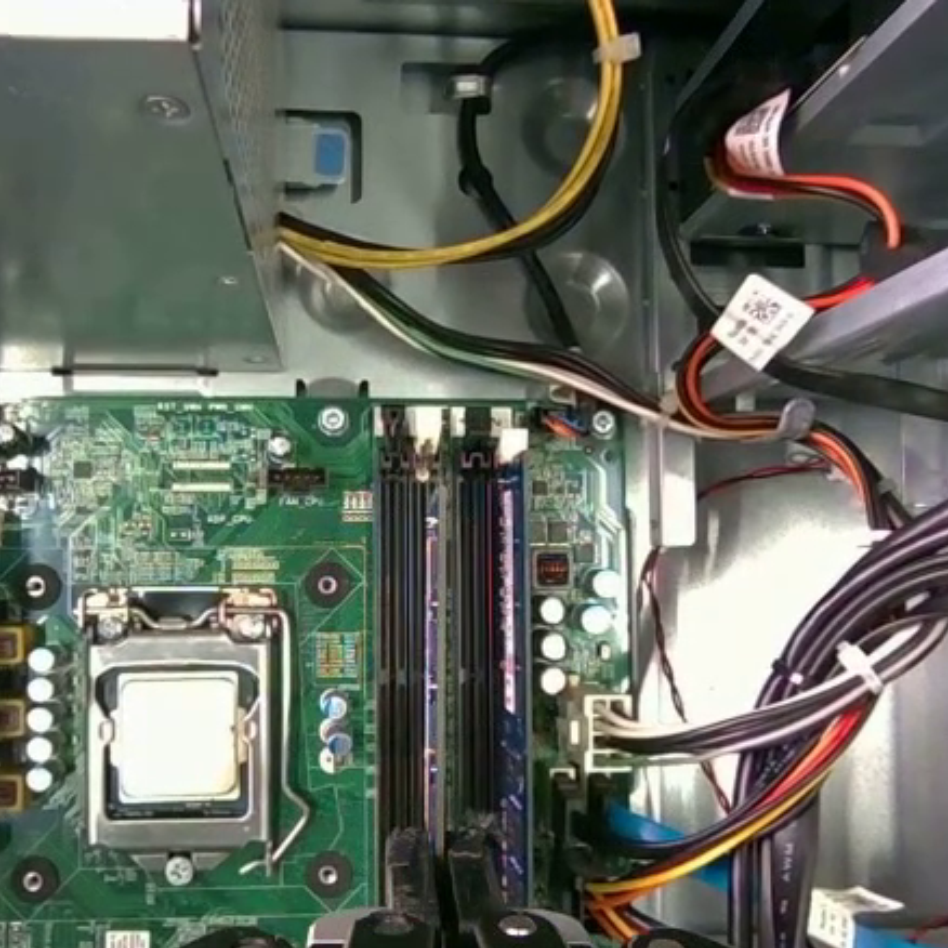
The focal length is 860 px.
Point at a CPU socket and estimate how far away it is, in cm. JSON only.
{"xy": [189, 676], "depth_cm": 21.9}
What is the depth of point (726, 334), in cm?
17.3
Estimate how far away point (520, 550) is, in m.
0.206
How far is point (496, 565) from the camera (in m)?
0.219
